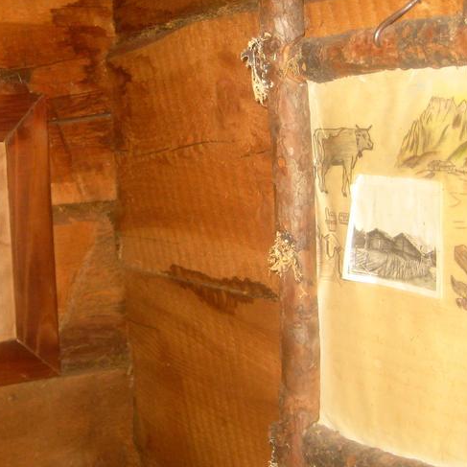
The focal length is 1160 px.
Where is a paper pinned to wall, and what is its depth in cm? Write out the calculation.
Location: (397, 262)
Opposite edges: (388, 73), (409, 456)
Span in pixels = sqrt((409 - 388)^2 + (456 - 73)^2) = 384 px
Actual span: about 36.3 cm
Distance from the camera = focal length * actual span / span in pixels = 1160 * 36.3 / 384 = 109.7 cm
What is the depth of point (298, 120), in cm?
118.6
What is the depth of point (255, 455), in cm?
139.8
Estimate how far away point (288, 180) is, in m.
1.196
